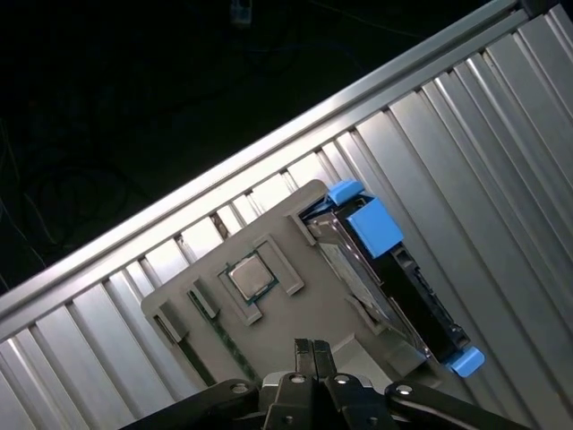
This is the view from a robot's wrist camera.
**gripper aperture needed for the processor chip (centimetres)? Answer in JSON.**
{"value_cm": 3.1}

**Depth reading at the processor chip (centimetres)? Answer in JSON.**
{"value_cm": 32.3}

